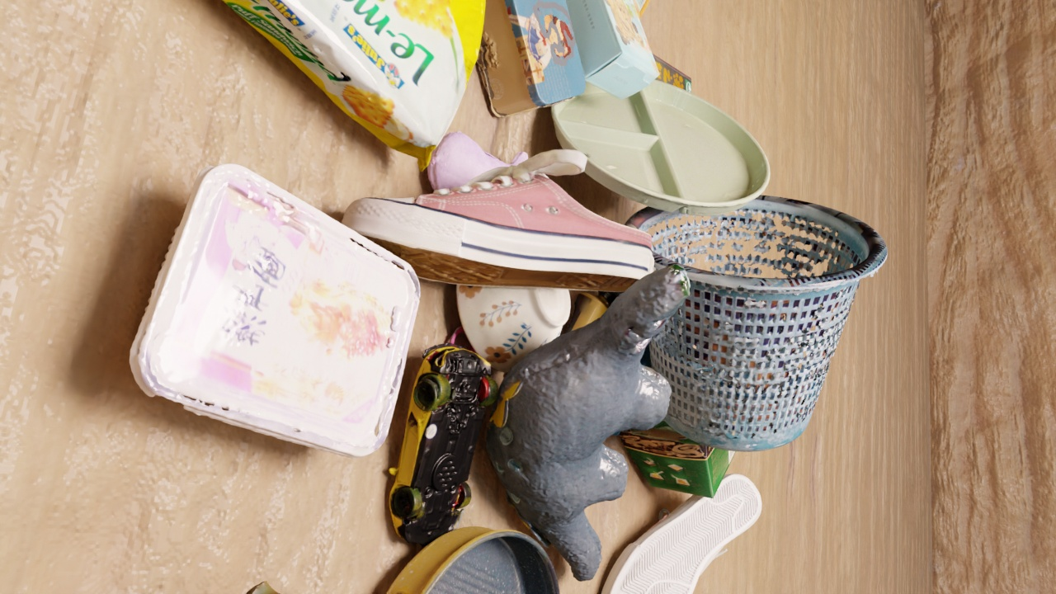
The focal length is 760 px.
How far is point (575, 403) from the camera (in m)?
0.577
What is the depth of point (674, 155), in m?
0.745
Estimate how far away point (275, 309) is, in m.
0.437
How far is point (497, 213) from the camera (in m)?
0.525
